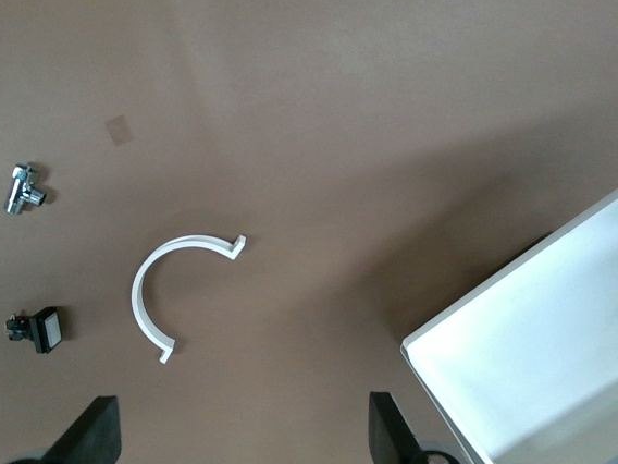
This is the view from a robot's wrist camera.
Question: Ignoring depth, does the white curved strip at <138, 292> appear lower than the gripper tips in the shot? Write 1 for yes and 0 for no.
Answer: 0

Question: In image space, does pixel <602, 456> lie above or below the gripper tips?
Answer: below

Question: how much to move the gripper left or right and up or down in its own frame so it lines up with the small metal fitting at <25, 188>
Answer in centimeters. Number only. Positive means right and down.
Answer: -27.5, -9.5

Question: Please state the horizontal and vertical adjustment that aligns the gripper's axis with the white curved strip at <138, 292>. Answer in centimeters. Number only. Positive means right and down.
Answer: -15.8, 3.2

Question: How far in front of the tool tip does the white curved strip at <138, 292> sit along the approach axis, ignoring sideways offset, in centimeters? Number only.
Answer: 36.0

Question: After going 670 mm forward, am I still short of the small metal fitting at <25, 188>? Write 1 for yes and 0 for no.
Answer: 0

